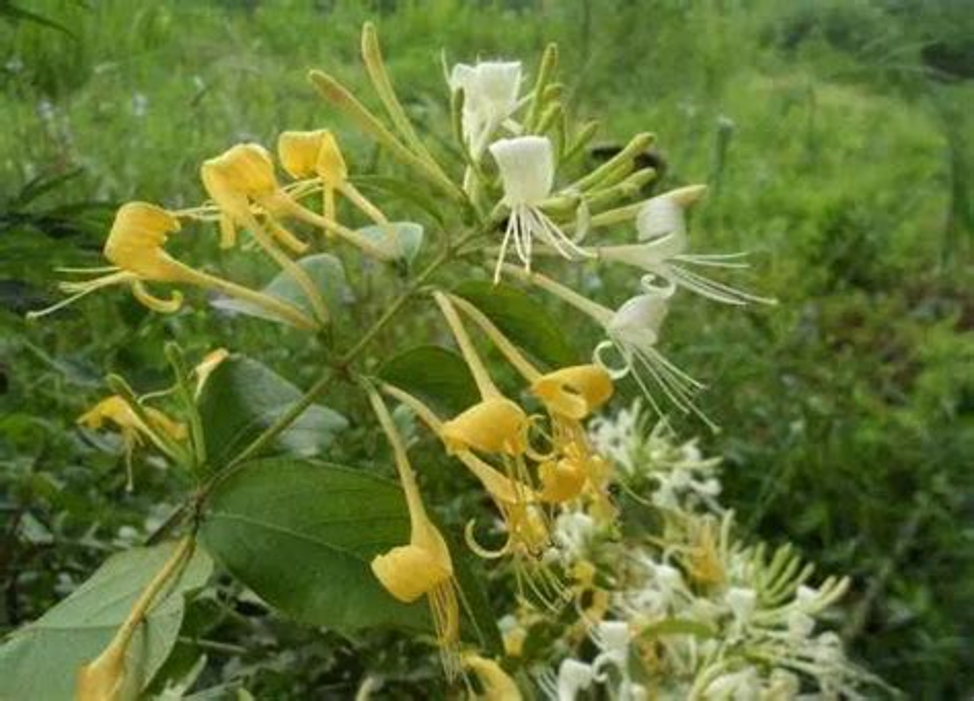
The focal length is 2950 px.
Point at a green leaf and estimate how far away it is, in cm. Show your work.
Position in the image: (325, 545)
Edges: (212, 496), (496, 625)
Apparent size = √((496 − 212)² + (625 − 496)²) = 312 px
Actual size ≈ 4.7 cm
Depth = focal length × actual size ÷ apparent size = 2950 × 4.7 ÷ 312 = 44.4 cm
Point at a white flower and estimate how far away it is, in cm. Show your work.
Position in the image: (675, 247)
Edges: (635, 218), (771, 303)
Apparent size = √((771 − 635)² + (303 − 218)²) = 160 px
Actual size ≈ 2.5 cm
Depth = focal length × actual size ÷ apparent size = 2950 × 2.5 ÷ 160 = 46.1 cm
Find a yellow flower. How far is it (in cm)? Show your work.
Position in the image: (420, 554)
Edges: (370, 387), (451, 675)
Apparent size = √((451 − 370)² + (675 − 387)²) = 299 px
Actual size ≈ 4.3 cm
Depth = focal length × actual size ÷ apparent size = 2950 × 4.3 ÷ 299 = 42.4 cm
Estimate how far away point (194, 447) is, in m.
0.476
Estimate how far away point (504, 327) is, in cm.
46.1
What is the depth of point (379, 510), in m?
0.448
